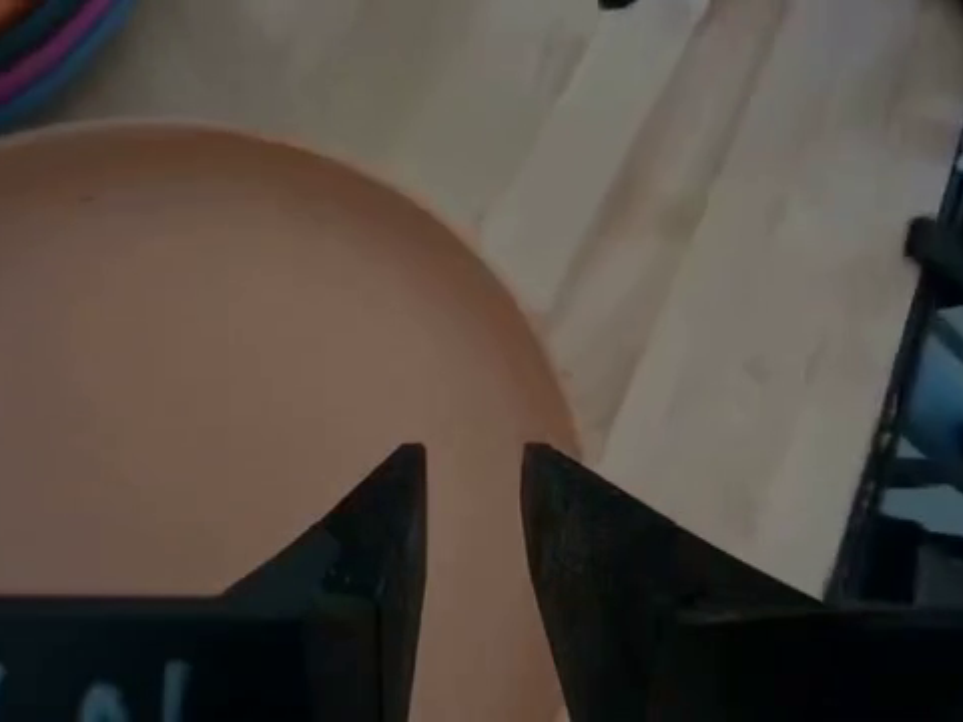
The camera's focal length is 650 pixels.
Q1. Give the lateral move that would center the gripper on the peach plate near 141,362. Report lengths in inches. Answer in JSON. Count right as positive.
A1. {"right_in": -3.7}

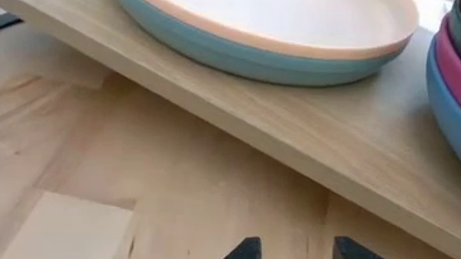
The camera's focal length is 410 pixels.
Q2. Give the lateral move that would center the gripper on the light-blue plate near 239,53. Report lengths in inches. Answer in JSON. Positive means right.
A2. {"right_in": -0.9}

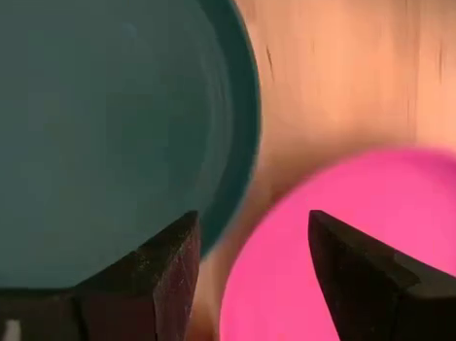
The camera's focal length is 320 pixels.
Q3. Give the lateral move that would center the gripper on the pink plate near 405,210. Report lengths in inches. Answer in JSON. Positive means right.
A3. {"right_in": 3.9}

